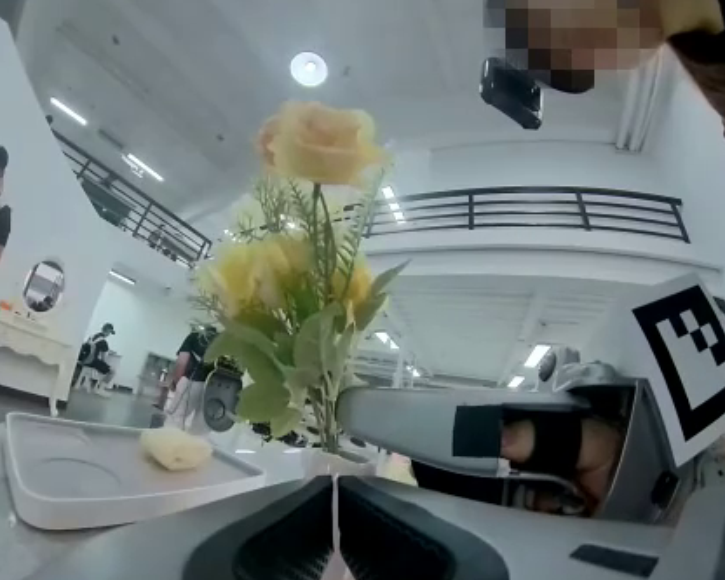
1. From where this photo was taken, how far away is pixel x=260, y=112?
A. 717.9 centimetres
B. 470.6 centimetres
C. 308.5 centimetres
B. 470.6 centimetres
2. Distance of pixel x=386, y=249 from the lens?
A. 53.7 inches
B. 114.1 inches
B. 114.1 inches
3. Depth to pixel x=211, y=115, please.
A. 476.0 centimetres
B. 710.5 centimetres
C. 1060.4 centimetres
A. 476.0 centimetres
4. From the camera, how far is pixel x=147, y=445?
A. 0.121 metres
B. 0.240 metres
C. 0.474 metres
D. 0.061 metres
B. 0.240 metres
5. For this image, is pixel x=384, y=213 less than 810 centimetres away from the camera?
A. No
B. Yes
B. Yes
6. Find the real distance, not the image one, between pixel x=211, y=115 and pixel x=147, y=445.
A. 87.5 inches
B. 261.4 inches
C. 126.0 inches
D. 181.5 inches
B. 261.4 inches
